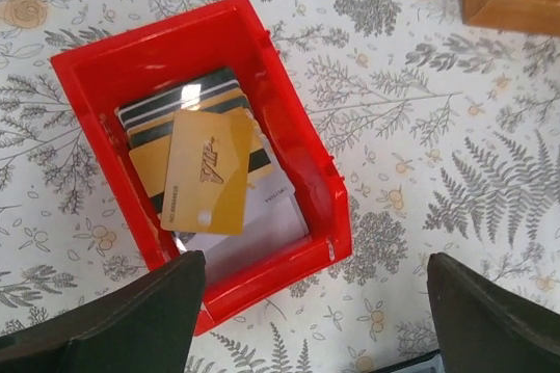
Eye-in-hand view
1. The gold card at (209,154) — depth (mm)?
310
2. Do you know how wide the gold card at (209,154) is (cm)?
5.3
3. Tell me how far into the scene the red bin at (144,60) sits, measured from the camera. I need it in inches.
10.8
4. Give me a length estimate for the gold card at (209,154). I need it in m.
0.084
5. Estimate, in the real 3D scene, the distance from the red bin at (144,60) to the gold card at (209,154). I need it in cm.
7.2
